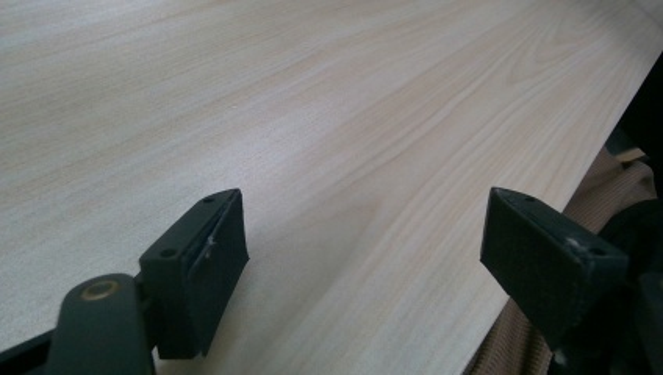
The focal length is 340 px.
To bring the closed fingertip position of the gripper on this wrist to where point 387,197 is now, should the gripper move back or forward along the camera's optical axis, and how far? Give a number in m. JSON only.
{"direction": "forward", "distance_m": 0.038}

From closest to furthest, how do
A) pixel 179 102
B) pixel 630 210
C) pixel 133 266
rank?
pixel 133 266 < pixel 179 102 < pixel 630 210

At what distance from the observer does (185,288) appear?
0.065 metres

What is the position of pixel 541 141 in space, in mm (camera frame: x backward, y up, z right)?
(-204, 28, 127)

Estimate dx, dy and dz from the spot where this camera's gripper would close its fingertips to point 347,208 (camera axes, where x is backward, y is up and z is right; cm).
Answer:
(-2.9, -0.1, -0.3)

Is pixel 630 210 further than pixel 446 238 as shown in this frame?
Yes

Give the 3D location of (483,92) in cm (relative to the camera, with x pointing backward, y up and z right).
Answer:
(-20.4, 5.7, 9.2)

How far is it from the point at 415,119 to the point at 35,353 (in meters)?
0.164

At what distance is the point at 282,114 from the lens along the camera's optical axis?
0.490 ft

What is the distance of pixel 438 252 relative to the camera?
0.149m

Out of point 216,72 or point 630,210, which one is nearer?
point 216,72

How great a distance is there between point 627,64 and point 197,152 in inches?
13.82

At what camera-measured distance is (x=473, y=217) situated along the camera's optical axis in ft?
0.534

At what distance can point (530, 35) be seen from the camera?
0.819ft

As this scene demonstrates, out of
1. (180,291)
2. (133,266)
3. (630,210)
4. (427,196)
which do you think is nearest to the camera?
(180,291)

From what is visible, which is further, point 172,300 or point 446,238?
point 446,238

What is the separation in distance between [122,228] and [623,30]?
1.387 feet

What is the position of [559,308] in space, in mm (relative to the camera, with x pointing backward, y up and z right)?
(-70, -25, 47)

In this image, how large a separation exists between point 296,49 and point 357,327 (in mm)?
130

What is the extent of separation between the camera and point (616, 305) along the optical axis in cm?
6.4

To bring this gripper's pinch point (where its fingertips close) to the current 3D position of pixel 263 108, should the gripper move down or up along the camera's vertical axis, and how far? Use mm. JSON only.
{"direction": "up", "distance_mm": 42}

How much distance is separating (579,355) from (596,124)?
0.225 metres

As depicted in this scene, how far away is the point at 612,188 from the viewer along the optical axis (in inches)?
11.66

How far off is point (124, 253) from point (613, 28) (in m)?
0.411

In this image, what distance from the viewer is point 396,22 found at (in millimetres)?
202

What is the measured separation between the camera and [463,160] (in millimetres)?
176

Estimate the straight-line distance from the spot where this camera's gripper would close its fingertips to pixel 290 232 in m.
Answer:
0.032
